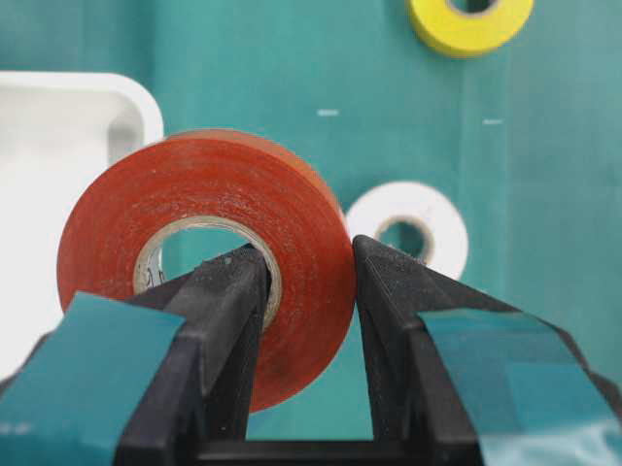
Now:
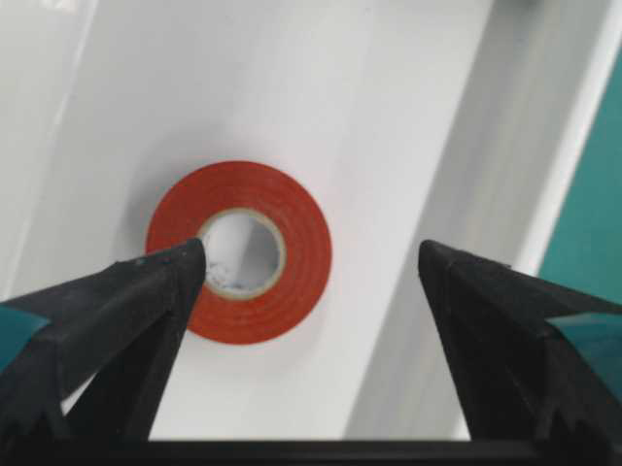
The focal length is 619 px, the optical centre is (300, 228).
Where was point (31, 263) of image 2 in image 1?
out of view
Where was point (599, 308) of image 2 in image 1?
on the gripper
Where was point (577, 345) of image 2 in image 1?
on the gripper
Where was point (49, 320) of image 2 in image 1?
on the gripper
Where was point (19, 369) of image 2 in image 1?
on the gripper
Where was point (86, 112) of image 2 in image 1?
out of view
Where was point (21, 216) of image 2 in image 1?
out of view
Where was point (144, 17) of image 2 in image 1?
out of view
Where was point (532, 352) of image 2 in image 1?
on the gripper
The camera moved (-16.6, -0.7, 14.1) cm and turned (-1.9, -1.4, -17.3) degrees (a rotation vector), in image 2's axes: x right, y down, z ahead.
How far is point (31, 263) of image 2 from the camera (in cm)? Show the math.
Same point in image 1: out of view, so can't triangulate
Depth by eye ≈ 25.9 cm
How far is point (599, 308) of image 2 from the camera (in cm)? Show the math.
Same point in image 1: it moves with the camera, so can't triangulate
Depth by eye ≈ 10.6 cm
